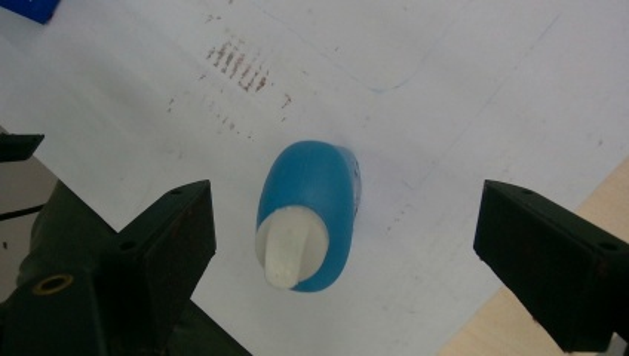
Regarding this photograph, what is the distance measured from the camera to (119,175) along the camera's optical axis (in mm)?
371

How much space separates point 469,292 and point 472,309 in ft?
0.054

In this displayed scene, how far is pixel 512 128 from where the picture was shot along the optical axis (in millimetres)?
299

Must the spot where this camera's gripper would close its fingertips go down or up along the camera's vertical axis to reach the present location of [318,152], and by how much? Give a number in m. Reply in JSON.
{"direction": "up", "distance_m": 0.020}

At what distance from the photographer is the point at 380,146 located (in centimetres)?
32.1

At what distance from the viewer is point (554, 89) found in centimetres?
29.2

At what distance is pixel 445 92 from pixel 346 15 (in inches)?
4.87

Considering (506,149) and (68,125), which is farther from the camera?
(68,125)

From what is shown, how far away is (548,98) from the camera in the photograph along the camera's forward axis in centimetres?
29.3

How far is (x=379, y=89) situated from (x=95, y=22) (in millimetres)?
330

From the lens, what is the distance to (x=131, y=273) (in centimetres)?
6.0

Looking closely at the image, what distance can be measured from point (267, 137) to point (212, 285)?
0.176 metres

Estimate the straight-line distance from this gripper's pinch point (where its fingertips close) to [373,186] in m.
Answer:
0.217

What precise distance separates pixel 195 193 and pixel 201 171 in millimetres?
283

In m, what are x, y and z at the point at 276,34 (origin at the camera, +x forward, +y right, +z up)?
(0.332, -0.039, 0.147)

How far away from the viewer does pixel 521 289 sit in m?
0.082

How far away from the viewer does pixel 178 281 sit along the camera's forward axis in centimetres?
7.5

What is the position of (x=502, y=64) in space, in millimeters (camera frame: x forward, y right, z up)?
(298, 175, 105)

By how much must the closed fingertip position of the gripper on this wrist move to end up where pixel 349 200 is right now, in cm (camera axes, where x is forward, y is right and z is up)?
(6.2, 1.0, -0.6)

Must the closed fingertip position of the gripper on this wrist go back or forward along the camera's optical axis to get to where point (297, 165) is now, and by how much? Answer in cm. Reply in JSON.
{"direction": "forward", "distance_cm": 5.6}

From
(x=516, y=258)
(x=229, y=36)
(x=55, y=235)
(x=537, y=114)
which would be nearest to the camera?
(x=516, y=258)

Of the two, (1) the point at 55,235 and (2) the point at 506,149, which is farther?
(1) the point at 55,235

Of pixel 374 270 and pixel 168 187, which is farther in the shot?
pixel 168 187

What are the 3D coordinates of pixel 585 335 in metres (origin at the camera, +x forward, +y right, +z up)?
(0.067, 0.057, -0.033)

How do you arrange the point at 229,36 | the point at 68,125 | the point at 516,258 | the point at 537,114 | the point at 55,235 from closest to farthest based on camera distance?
the point at 516,258 → the point at 537,114 → the point at 229,36 → the point at 68,125 → the point at 55,235

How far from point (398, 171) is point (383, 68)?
10.2 centimetres

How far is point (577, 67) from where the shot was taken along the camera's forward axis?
0.943 ft
